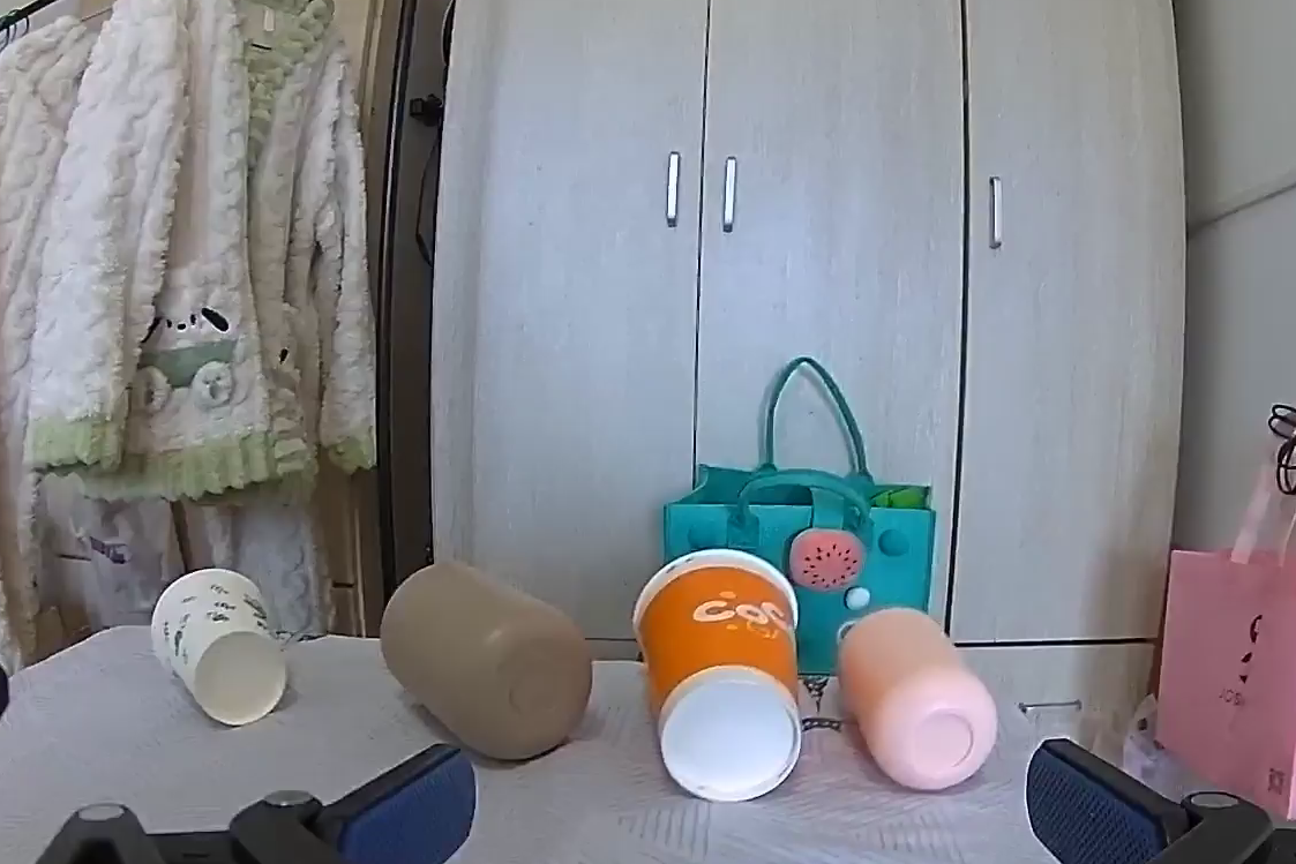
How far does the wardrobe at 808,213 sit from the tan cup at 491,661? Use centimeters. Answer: About 87 cm.
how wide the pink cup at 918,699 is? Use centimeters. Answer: About 6 cm.
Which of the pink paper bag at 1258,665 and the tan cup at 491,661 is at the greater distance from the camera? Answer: The pink paper bag.
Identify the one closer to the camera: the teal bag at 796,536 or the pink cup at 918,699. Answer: The pink cup.
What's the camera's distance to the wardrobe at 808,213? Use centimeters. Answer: About 105 cm.
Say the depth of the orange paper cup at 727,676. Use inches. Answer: About 14 in.
